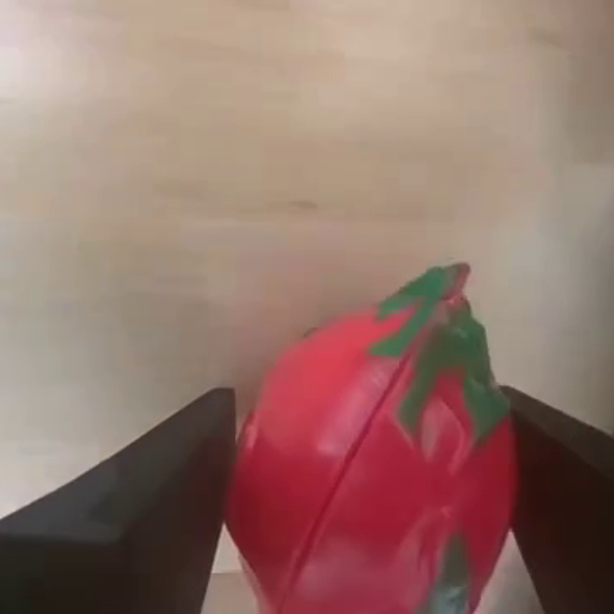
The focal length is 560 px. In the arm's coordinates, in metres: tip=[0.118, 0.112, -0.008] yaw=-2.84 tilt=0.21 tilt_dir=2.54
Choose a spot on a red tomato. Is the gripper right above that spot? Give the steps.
Red tomato: at (372, 464)
Where the gripper would land: (367, 404)
Offset right in the picture: about -0.006 m
Offset up in the picture: about 0.015 m, after correcting for the viewing angle (in raw pixels, the point is below the landing spot)
Picture right, in the arm's axes = (cos(yaw), sin(yaw)) = (cos(-2.84), sin(-2.84)) = (-0.955, -0.297)
Picture up, in the arm's axes = (-sin(yaw), cos(yaw)) = (0.297, -0.955)
Move = offset right * picture right + offset up * picture up = -0.006 * (-0.955, -0.297) + 0.015 * (0.297, -0.955) = (0.010, -0.013) m
Target = tip + move = (0.118, 0.112) + (0.010, -0.013) = (0.128, 0.099) m
Length of the move = sqrt(0.010^2 + (-0.013)^2) = 0.016 m
Lined up (within 0.02 m)? 0.016 < 0.02, so yes
